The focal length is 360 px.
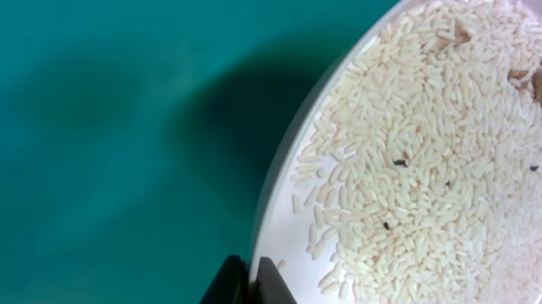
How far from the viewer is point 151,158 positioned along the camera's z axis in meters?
0.167

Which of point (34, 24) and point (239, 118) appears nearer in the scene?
point (34, 24)

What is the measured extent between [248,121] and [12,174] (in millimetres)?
111

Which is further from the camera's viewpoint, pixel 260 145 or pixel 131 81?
pixel 260 145

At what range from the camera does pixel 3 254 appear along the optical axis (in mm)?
145

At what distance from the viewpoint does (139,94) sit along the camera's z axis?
0.530ft

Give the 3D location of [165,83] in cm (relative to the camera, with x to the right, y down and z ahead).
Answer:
(-5.1, -3.3, 16.7)

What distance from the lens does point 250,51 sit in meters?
0.186

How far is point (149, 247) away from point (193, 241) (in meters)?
0.022

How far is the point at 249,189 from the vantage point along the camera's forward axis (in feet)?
0.636

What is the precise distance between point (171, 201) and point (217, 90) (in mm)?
60

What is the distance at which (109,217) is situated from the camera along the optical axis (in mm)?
162

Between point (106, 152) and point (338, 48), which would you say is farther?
point (338, 48)

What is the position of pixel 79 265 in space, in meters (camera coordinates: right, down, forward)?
(-0.089, 0.053, 0.158)

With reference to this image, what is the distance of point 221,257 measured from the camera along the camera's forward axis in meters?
0.191

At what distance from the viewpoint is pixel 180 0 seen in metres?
0.167

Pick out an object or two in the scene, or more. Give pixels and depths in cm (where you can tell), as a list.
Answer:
- teal serving tray [65,116]: 14.9 cm
- round white plate [301,262]

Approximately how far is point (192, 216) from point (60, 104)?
0.082 m
